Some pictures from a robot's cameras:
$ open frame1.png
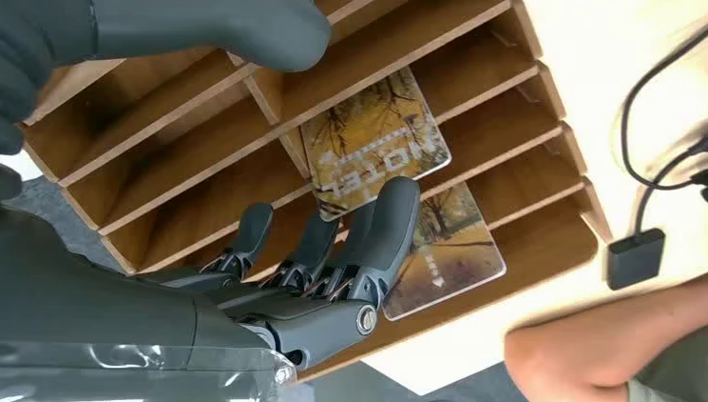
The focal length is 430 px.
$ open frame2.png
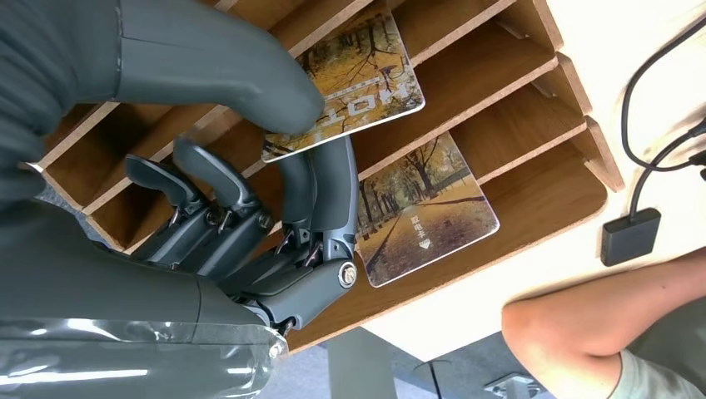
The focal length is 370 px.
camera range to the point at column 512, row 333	14.5 in
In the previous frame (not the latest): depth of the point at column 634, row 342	14.3 in
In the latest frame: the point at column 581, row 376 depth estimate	13.5 in
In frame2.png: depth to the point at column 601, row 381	13.3 in
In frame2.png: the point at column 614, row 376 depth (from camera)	13.3 in
